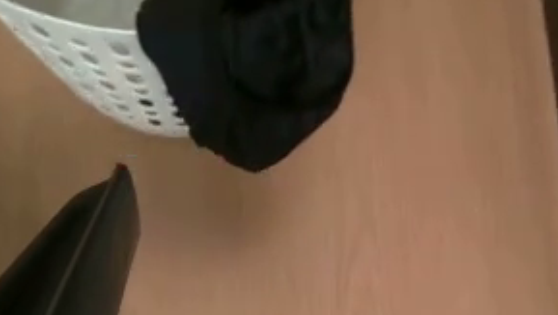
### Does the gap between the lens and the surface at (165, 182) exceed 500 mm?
yes

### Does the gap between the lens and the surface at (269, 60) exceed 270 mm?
yes

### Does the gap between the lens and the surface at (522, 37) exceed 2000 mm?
no

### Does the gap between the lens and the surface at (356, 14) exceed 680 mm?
yes

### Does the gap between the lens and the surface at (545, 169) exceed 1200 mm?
no

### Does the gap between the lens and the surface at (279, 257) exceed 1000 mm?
no

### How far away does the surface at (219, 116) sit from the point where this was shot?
approx. 536 mm

